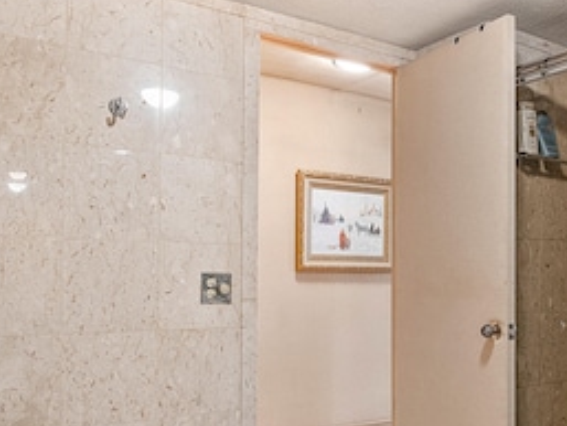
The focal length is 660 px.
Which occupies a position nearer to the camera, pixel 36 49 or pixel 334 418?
pixel 36 49

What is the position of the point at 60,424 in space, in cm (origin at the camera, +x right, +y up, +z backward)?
(-72, -71, -227)

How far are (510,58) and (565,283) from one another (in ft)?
3.11

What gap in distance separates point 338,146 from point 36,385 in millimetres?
2953

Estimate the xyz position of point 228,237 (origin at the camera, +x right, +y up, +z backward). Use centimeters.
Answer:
(-20, -10, -261)

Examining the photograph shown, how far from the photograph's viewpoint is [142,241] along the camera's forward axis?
96.6 inches

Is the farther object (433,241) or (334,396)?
(334,396)

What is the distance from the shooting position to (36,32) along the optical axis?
7.84ft

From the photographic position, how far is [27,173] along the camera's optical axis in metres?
2.32

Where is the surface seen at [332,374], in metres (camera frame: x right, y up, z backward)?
(0.35, -1.14, -4.56)

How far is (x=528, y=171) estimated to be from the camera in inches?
102

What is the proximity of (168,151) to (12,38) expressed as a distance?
22.7 inches

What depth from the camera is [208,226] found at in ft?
8.46

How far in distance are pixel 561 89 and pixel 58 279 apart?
6.54ft

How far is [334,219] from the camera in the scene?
15.3 feet

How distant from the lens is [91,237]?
2383mm

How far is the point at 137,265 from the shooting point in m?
2.44

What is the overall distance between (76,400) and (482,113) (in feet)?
5.80

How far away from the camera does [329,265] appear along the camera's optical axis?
4593 millimetres

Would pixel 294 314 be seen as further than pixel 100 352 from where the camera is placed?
Yes

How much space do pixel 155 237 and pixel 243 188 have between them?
0.40 metres
